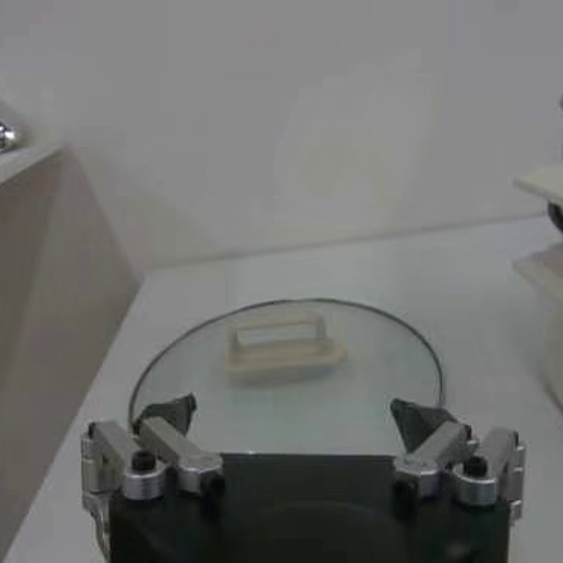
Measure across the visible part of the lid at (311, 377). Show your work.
Real size: about 28.3 cm
Endpoints: (143, 377), (441, 377)
Size in the image = 441 - 143 = 298 px
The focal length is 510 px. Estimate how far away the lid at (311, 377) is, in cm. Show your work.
Distance from the camera = focal length * real size / size in the image = 510 * 28.3 / 298 = 48.4 cm
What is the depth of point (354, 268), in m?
0.643
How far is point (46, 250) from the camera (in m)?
0.723
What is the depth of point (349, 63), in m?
0.616
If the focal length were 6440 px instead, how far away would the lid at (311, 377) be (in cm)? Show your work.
Distance from the camera = focal length * real size / size in the image = 6440 * 28.3 / 298 = 611.6 cm
